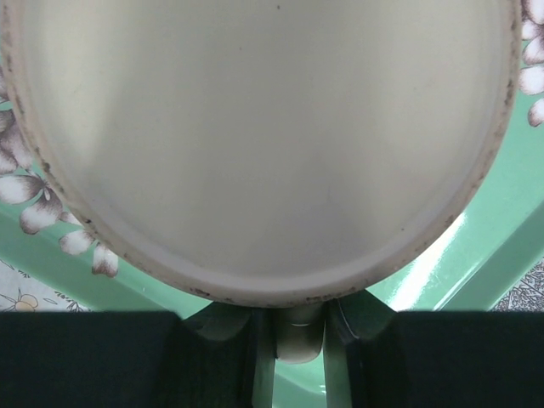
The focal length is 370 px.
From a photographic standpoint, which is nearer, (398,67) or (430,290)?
(398,67)

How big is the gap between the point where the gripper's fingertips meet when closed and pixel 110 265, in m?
0.12

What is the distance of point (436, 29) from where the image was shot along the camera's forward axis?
7.2cm

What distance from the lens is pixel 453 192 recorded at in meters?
0.08

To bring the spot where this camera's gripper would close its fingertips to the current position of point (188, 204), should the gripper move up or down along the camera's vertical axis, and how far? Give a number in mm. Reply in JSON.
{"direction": "up", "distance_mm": 20}

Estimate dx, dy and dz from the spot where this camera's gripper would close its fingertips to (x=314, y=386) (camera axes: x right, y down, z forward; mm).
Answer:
(15, 95, 80)

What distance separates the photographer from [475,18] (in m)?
0.07

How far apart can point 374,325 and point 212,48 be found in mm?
66

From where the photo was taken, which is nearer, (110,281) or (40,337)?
(40,337)

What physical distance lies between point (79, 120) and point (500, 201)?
0.20 metres

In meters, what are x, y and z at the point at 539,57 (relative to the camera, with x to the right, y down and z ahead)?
(0.131, -0.072, 0.166)

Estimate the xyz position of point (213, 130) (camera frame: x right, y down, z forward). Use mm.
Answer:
(-12, -16, 80)

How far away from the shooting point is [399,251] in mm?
82

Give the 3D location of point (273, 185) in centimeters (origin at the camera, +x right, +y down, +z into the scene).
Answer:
(0.1, -0.4, 8.1)

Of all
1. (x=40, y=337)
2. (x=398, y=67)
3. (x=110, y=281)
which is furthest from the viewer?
(x=110, y=281)

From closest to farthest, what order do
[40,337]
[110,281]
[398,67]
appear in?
[40,337] < [398,67] < [110,281]

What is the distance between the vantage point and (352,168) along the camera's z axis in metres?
0.08

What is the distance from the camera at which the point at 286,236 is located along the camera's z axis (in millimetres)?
83

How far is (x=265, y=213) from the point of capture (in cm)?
8.2

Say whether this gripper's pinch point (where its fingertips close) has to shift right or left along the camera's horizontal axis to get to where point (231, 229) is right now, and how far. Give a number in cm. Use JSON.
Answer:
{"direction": "left", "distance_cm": 2.1}

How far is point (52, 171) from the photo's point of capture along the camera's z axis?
3.26 inches

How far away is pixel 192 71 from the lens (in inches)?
3.08

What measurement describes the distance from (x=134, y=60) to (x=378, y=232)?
64 mm

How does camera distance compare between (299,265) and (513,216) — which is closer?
(299,265)

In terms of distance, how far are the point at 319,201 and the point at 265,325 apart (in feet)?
0.13
